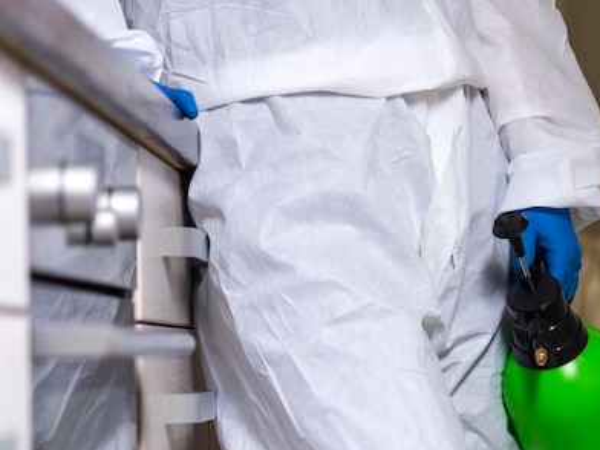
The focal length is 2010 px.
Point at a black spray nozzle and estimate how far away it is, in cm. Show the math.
Location: (539, 308)
Opposite edges: (505, 213), (557, 366)
Span in the image = √((557 − 505)² + (366 − 213)²) = 162 px
Physical span ≈ 15.5 cm
Distance = focal length × physical span ÷ span in the image = 2010 × 15.5 ÷ 162 = 192.3 cm
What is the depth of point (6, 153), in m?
1.331
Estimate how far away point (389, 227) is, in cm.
180.0
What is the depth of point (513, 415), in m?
1.973
